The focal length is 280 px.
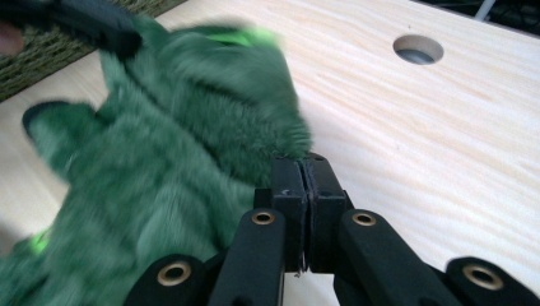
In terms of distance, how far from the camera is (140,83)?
0.165 meters

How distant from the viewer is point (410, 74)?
0.873ft

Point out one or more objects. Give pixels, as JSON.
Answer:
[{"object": "fleece", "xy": [177, 158]}]

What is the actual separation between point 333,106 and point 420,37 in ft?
0.477

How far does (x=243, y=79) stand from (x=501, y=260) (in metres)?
0.191

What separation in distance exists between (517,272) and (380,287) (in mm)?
182

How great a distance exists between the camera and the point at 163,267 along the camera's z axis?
0.056 meters

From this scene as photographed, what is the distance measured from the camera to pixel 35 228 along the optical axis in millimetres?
202

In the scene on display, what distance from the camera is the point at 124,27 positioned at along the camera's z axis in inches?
6.29

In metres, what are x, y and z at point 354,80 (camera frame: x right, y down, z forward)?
(0.082, -0.069, 0.266)

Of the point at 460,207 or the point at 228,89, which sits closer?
the point at 228,89

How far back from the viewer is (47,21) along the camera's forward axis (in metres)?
0.150

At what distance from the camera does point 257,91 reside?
0.452 ft

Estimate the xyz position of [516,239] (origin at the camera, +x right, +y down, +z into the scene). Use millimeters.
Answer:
(159, 56, 177)

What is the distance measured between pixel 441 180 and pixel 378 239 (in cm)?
17.5

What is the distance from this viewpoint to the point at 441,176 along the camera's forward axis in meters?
0.205

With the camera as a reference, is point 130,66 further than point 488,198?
No
